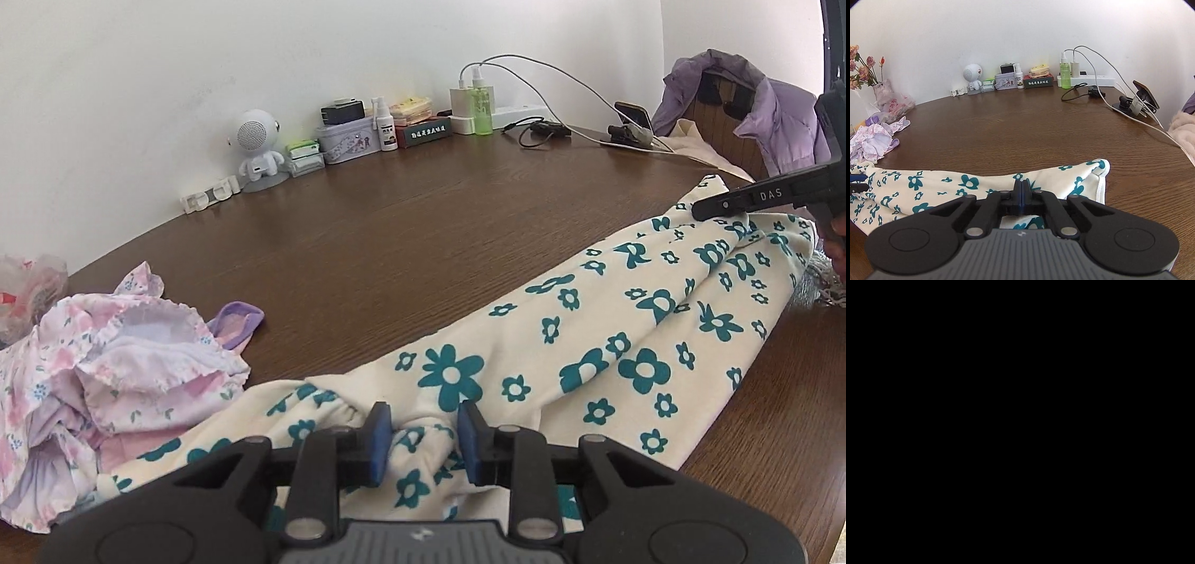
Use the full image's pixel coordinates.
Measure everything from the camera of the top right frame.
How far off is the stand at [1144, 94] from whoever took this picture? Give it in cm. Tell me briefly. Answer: Approximately 28.8 cm.
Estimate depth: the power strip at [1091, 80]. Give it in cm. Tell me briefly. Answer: Around 49.2 cm.
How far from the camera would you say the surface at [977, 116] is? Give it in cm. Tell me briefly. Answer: Approximately 40.6 cm.
